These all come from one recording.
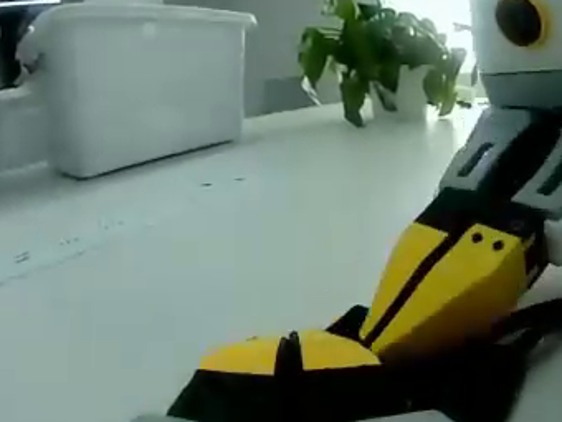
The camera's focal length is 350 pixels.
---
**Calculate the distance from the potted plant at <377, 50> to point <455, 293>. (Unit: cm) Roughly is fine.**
63

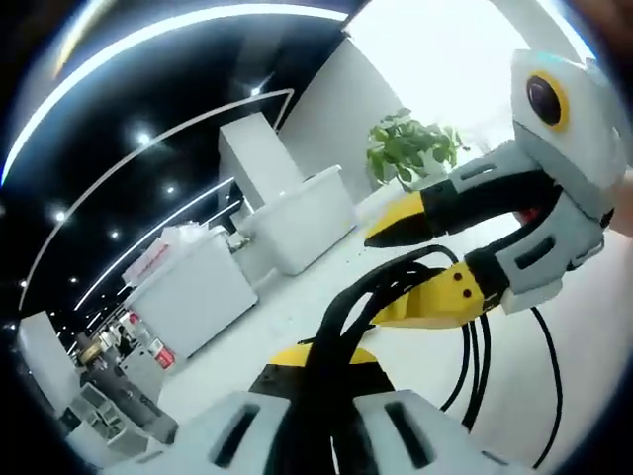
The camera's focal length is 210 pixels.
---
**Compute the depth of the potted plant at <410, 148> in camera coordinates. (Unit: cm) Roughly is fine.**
65

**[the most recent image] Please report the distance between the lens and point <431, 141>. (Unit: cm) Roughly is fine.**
62

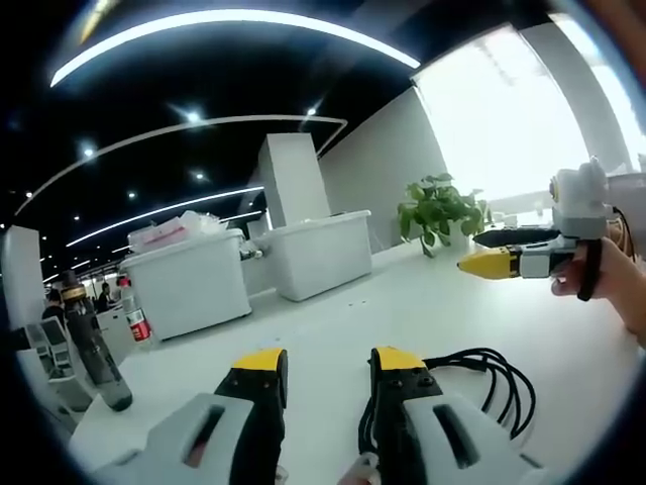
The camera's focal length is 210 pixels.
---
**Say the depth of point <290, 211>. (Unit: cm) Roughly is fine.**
273

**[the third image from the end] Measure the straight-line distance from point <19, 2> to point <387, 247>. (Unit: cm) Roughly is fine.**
505

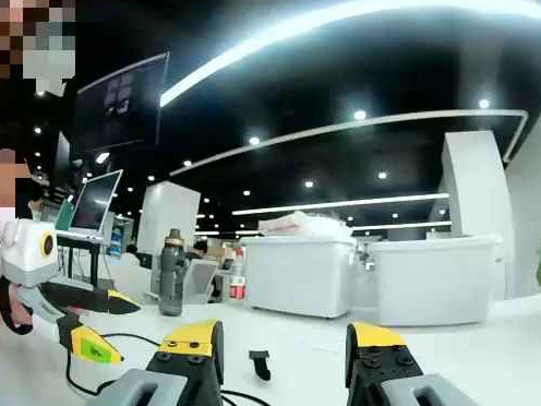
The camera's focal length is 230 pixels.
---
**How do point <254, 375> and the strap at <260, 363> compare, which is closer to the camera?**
point <254, 375>

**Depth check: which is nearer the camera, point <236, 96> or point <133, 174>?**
point <236, 96>

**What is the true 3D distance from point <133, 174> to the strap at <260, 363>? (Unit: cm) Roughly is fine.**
570

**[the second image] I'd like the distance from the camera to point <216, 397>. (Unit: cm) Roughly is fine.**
26

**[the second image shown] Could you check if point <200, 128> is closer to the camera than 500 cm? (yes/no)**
Yes.

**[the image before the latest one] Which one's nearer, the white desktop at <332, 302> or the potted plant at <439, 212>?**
white desktop

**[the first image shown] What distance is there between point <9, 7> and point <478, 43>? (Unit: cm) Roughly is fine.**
509

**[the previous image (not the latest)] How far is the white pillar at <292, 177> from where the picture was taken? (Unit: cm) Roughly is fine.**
280

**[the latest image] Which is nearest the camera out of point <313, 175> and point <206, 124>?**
point <206, 124>

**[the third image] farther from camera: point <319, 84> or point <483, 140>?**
point <319, 84>

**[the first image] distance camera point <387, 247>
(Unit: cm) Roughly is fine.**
19

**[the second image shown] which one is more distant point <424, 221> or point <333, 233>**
point <333, 233>

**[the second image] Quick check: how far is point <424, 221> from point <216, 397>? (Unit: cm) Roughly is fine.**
41

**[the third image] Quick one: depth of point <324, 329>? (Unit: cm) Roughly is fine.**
41

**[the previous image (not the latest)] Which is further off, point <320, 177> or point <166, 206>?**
point <166, 206>

